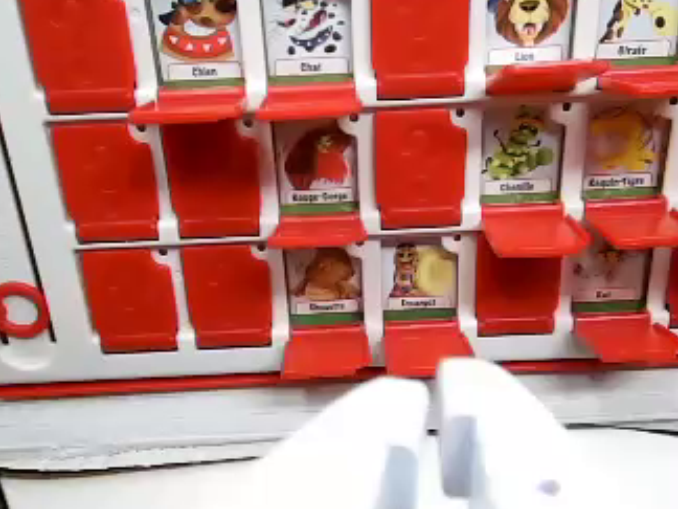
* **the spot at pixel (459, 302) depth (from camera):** 246 millimeters.
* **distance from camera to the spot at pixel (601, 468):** 254 millimeters.
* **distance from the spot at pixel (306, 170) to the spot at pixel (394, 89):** 38 millimeters.
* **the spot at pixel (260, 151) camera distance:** 225 millimeters.
